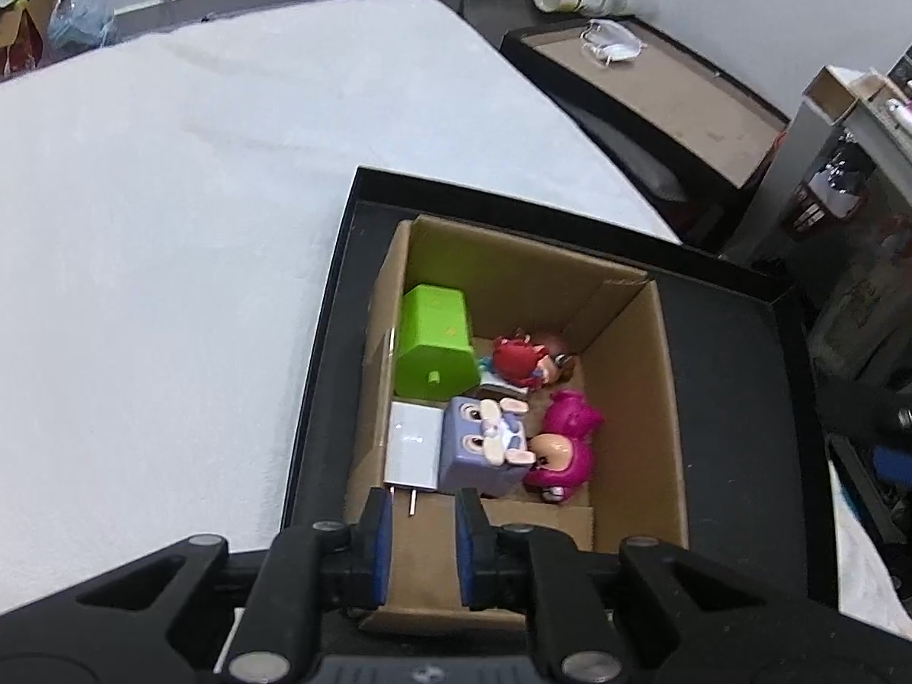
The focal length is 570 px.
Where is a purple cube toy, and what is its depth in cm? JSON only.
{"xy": [484, 455], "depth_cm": 28.4}
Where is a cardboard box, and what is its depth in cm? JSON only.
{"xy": [518, 282], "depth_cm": 32.1}
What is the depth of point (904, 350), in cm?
56.2
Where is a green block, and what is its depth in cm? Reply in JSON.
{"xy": [433, 365], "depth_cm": 30.4}
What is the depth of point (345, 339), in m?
0.352
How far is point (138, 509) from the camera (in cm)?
27.6
